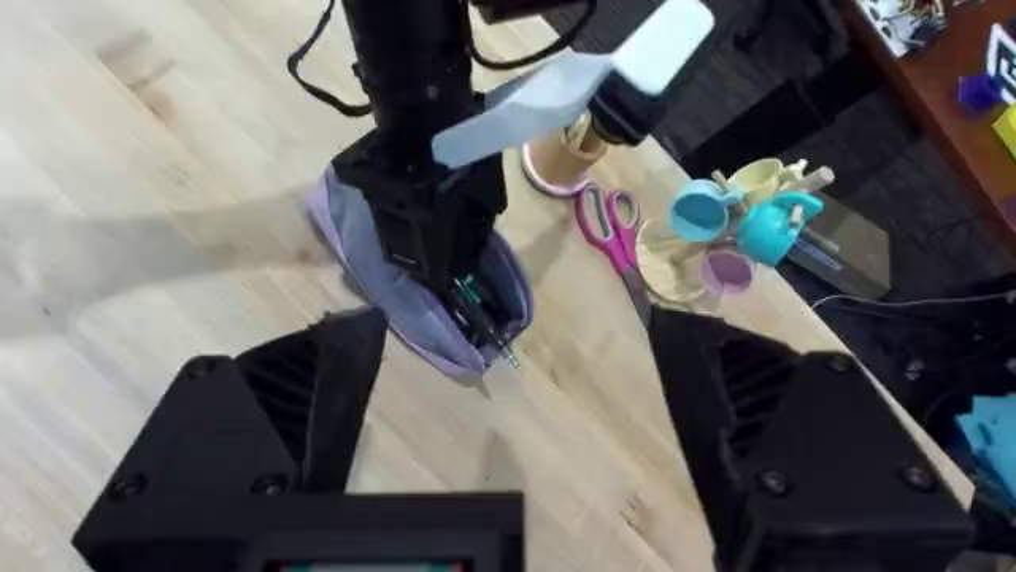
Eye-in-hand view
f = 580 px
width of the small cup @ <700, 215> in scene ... 5.3cm
